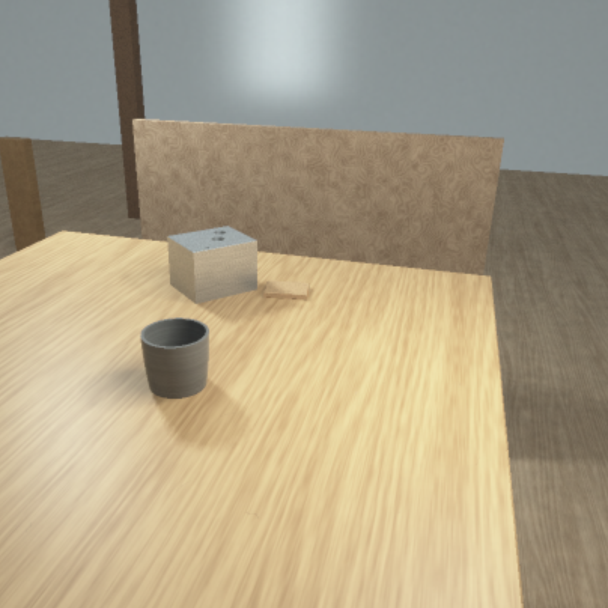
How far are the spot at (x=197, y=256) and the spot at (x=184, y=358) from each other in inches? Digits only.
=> 10.0
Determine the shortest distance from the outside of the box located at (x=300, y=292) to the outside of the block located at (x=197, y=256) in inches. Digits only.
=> 0.5
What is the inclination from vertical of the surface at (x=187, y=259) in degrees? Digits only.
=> 1
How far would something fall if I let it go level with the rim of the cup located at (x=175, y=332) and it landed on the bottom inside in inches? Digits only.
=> 2.1
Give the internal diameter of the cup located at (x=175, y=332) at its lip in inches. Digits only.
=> 2.6
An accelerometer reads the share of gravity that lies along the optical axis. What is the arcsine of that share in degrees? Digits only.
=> 24
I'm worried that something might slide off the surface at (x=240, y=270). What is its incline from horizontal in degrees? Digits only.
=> 90
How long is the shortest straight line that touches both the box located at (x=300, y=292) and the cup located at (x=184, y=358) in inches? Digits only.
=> 8.8
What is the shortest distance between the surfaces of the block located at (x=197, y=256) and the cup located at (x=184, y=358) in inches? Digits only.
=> 7.1
